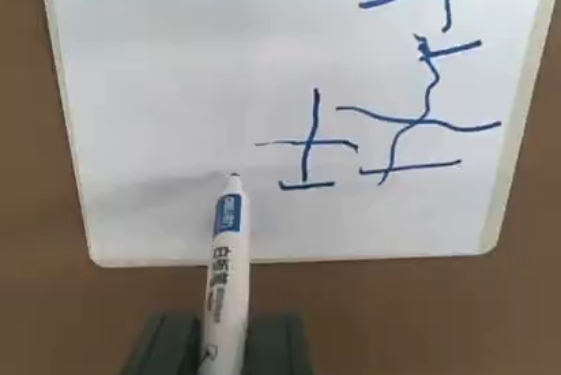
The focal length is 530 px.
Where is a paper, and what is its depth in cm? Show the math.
Position in the image: (312, 18)
Edges: (55, 53), (539, 53)
Apparent size = 539 − 55 = 484 px
Real size ≈ 21.9 cm
Distance = focal length × real size / apparent size = 530 × 21.9 / 484 = 24.0 cm
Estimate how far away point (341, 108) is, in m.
0.249
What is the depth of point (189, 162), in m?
0.258
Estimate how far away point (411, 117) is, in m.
0.253
